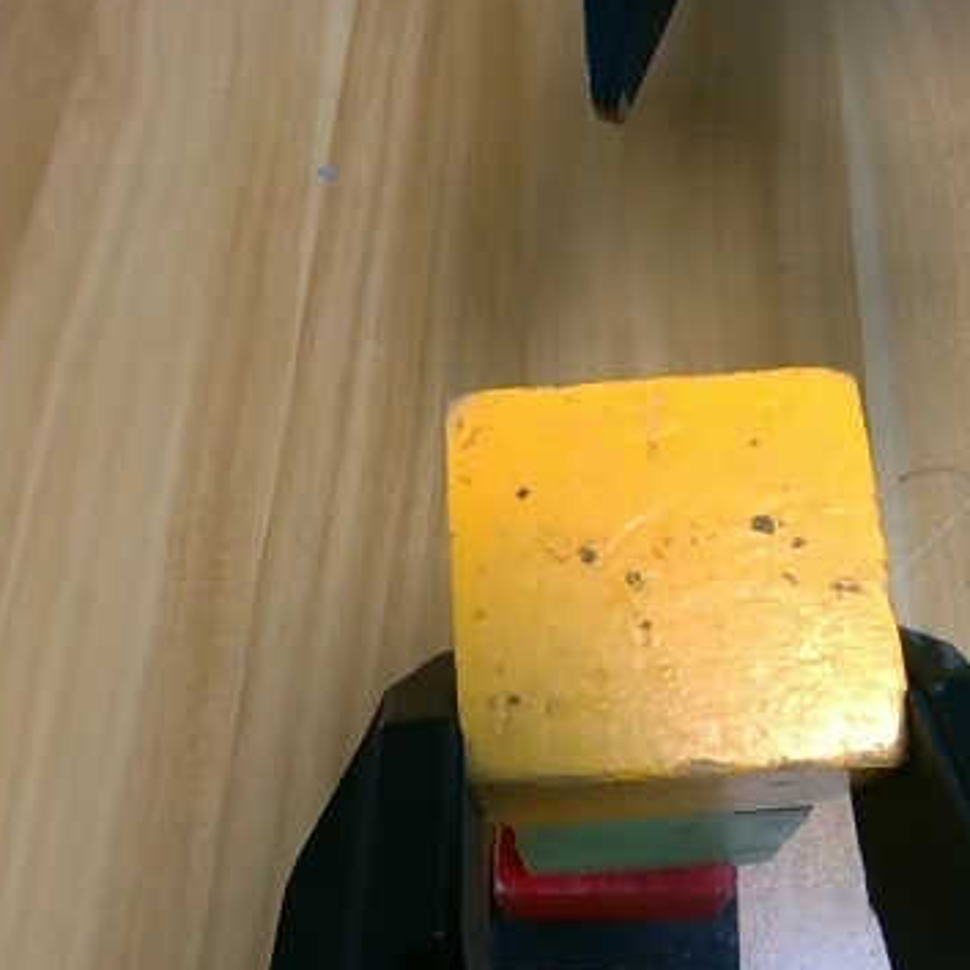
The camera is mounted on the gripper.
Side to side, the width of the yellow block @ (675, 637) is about 1.7 inches.
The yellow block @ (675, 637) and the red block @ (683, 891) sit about 3.3 inches from each other.
